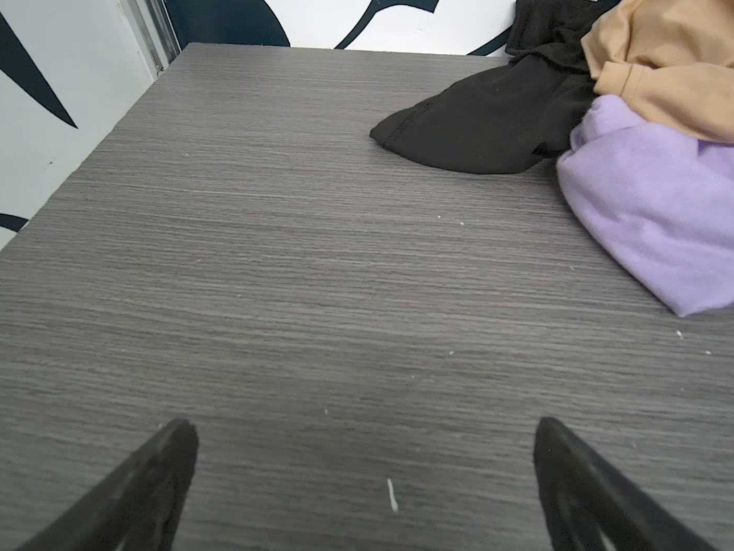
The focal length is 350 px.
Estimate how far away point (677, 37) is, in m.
0.226
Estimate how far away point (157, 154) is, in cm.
28.1
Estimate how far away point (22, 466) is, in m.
0.147
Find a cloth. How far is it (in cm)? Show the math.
Pixel: (720, 221)
Edges: (683, 315), (721, 144)
Size in pixels = √((721 - 683)² + (315 - 144)²) = 175 px
True size ≈ 9.4 cm
Distance = focal length × true size / size in pixels = 350 × 9.4 / 175 = 18.8 cm
